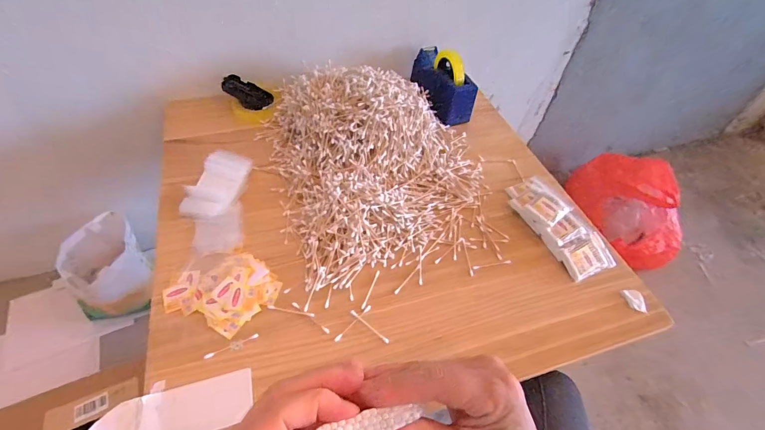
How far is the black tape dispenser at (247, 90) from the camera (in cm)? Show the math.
Edges: (223, 78), (271, 104)
Physical size ≈ 13.9 cm
Size in the image = sqrt((271 - 223)^2 + (104 - 78)^2) = 55 px
Focal length ≈ 360 px
Distance from the camera = focal length * physical size / size in the image = 360 * 13.9 / 55 = 91.0 cm
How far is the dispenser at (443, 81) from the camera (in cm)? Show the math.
Edges: (419, 49), (470, 119)
Physical size ≈ 22.3 cm
Size in the image = sqrt((470 - 419)^2 + (119 - 49)^2) = 87 px
Distance from the camera = focal length * physical size / size in the image = 360 * 22.3 / 87 = 92.3 cm
